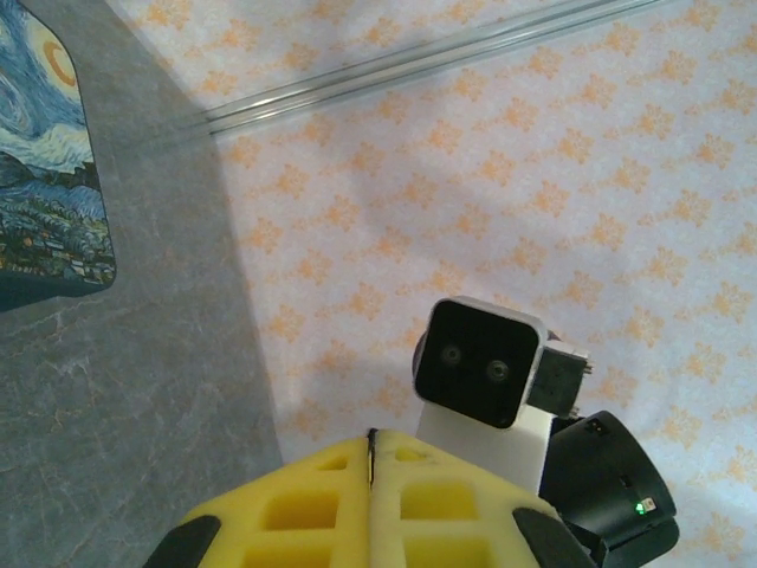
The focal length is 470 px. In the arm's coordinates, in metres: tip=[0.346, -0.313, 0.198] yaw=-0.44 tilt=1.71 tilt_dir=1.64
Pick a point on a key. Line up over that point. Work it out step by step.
Key: at (369, 452)
Going straight down, the gripper lands: left of the picture
Gap right in the picture: about -0.005 m (measured parallel to the ground, though from here the point appears right of the landing spot)
Gap up in the picture: about -0.013 m
Picture right, in the arm's axes = (cos(yaw), sin(yaw)) = (cos(-0.44), sin(-0.44)) = (0.905, -0.426)
Picture up, in the arm's axes = (-sin(yaw), cos(yaw)) = (0.426, 0.905)
Move = gap right * picture right + gap up * picture up = -0.005 * (0.905, -0.426) + (-0.013) * (0.426, 0.905) = (-0.010, -0.010) m
New position = tip + move = (0.346, -0.313) + (-0.010, -0.010) = (0.336, -0.323) m
Distance to move = sqrt((-0.010)^2 + (-0.010)^2) = 0.014 m
Already lined up (within 0.02 m)? 0.014 < 0.02, so yes
